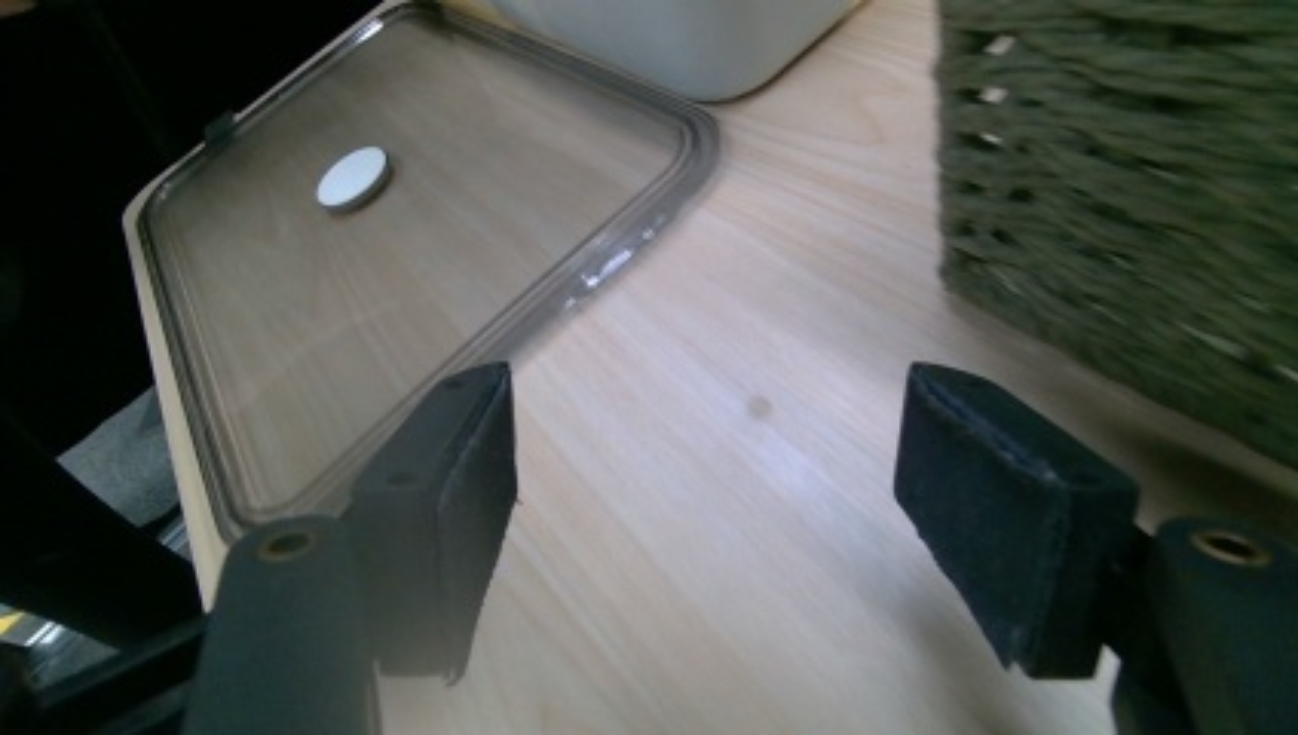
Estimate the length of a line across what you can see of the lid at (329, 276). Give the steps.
Physical size: about 20.2 cm
Edge pixels: (184, 402), (578, 62)
Size in the image = sqrt((578 - 184)^2 + (402 - 62)^2) = 520 px
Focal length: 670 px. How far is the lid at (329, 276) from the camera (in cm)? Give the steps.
Depth = focal length * physical size / size in the image = 670 * 20.2 / 520 = 26.0 cm
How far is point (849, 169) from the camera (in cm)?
19.3
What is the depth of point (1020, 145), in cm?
11.3
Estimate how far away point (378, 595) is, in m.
0.070
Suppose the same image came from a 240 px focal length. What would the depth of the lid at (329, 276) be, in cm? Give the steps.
Depth = focal length * physical size / size in the image = 240 * 20.2 / 520 = 9.3 cm
